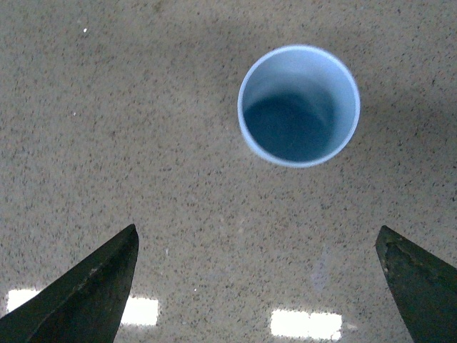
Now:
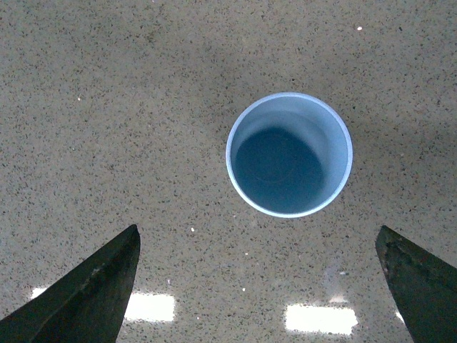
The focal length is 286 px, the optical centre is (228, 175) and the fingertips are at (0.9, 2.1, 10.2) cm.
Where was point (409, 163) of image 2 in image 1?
[405, 139]
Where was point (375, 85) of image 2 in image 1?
[374, 63]
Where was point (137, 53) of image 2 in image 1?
[144, 21]
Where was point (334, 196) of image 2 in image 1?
[335, 152]
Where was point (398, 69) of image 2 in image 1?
[396, 49]
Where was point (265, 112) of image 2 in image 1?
[272, 72]
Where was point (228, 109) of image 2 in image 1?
[233, 80]
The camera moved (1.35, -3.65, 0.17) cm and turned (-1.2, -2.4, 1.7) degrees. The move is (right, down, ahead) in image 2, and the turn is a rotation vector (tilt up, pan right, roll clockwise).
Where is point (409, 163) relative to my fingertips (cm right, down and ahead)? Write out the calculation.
Same point in image 1: (405, 139)
Lens distortion: small
With the camera's turn undone = (405, 139) rotated by (1.2, 2.4, -1.7) degrees = (421, 126)
Shift in y = 126 - 163 = -37 px
Pixels from centre = 126 - 175 = -49 px
Depth = (focal length × move down - pixels from centre × move ahead) / shift = (286 × (-3.65) - (-49) × 0.17) / (-37) = (-1043.9 - (-8.33)) / (-37) = -1035.57 / (-37) = 28.0 cm
Right of the camera ≈ 17.9 cm
Down from the camera ≈ -1.2 cm
Offset = (right, down, depth) - fingertips = (17.9, -1.2, 28.0) - (0.9, 2.1, 10.2) = (17.0, -3.3, 17.8) cm
Between the fingers? no
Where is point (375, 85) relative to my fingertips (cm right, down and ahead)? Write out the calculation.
Same point in image 1: (374, 63)
Lens distortion: small
With the camera's turn undone = (374, 63) rotated by (1.2, 2.4, -1.7) degrees = (387, 49)
Shift in y = 49 - 85 = -36 px
Pixels from centre = 49 - 175 = -126 px
Depth = (focal length × move down - pixels from centre × move ahead) / shift = (286 × (-3.65) - (-126) × 0.17) / (-36) = (-1043.9 - (-21.42)) / (-36) = -1022.48 / (-36) = 28.4 cm
Right of the camera ≈ 14.8 cm
Down from the camera ≈ -9.0 cm
Offset = (right, down, depth) - fingertips = (14.8, -9.0, 28.4) - (0.9, 2.1, 10.2) = (13.9, -11.1, 18.2) cm
Between the fingers? no
